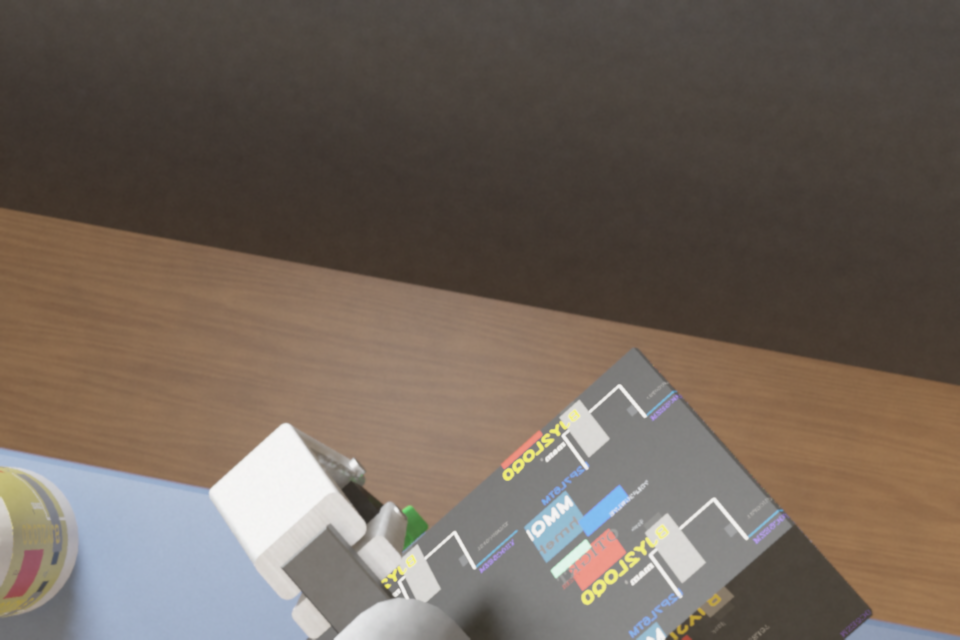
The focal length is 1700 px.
Prompt: Range to the spot at 19,439?
Response: 1.53 meters

Prompt: the spot at 46,449 vs the spot at 44,479, which is further away
Response: the spot at 46,449

Prompt: Depth to the spot at 384,619, please.
Response: 0.34 meters

Prompt: Between the spot at 71,533 and the spot at 388,471, what's closest to the camera?
Response: the spot at 71,533

Prompt: How far does the spot at 48,446 lie from the point of view of this shot?
Response: 1.53 meters

Prompt: Compute the norm of the vector from the spot at 71,533 to the spot at 384,619.
Response: 0.37 meters

